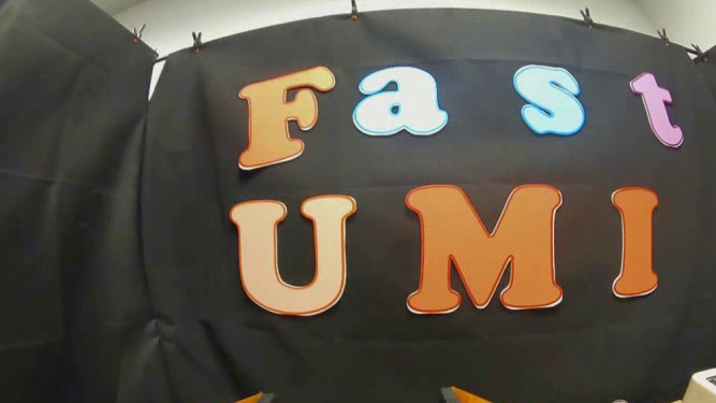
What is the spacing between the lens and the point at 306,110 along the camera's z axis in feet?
2.596

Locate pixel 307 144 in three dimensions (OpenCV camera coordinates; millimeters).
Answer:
(-114, -148, 767)

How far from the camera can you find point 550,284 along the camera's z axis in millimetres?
610

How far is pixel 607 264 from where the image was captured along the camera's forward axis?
59.9 centimetres

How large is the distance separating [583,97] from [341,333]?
2.847ft

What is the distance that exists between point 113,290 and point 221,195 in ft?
1.194

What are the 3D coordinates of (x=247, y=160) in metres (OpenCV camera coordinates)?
(-0.261, -0.114, 0.782)

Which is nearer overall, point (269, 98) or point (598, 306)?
point (598, 306)

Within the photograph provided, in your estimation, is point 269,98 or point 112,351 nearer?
point 112,351

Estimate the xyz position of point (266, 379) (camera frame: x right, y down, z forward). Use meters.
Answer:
(-0.213, 0.464, 0.674)

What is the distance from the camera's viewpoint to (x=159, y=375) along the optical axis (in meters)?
0.618

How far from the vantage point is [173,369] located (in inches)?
25.97

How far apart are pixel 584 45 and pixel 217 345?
136.6 centimetres

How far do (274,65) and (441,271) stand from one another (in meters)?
0.730

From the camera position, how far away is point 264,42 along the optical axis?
889mm

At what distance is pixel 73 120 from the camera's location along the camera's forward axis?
1.780 feet

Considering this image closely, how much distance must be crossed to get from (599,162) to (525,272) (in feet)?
1.143

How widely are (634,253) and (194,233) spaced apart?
105.2 cm

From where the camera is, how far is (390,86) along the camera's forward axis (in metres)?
0.783

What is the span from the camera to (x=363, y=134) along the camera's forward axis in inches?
29.47
